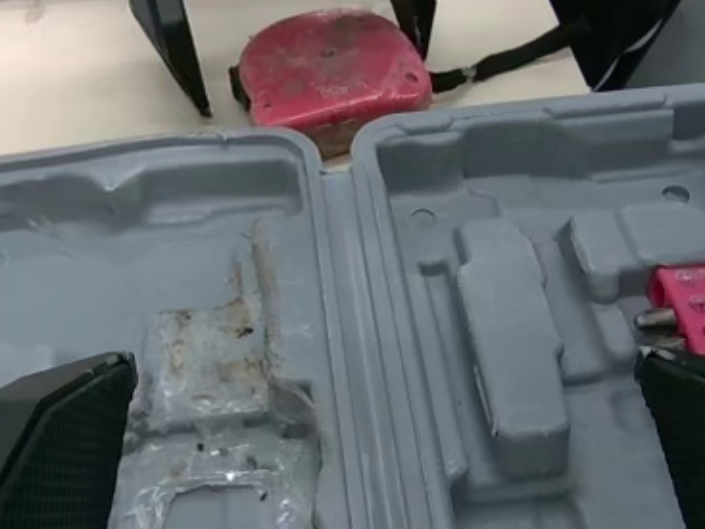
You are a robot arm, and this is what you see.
> Estimate the distance from the camera to the surface at (385, 289).
18.0 cm
> Measure how far the surface at (413, 52) and the surface at (592, 308) are from each other.
10.8 cm
> Tell me how far it is between the surface at (465, 45) and the surface at (360, 152).
9.6 cm
> The surface at (4, 528) — depth?
6.1 cm
> Depth to the surface at (110, 310), please.
19.4 cm
> Identify the one closer to the camera: the surface at (465, 45) or the surface at (360, 152).
the surface at (360, 152)
